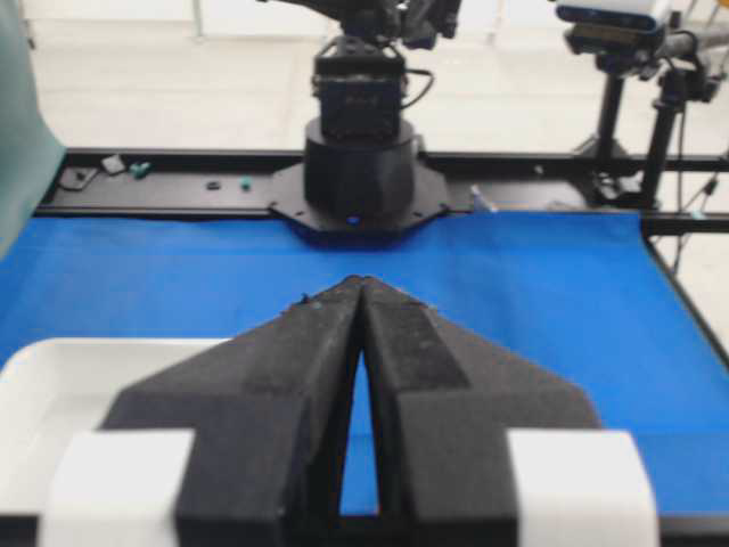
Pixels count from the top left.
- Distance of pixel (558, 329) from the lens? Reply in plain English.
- 62.9 centimeters, roughly.
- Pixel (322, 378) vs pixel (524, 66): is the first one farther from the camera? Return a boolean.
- False
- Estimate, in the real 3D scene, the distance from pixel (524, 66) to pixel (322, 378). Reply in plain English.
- That's roughly 408.2 centimeters.
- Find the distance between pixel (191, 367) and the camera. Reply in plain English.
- Looks like 10.1 centimeters.
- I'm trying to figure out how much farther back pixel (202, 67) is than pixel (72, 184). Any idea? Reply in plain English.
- 304.0 centimeters.
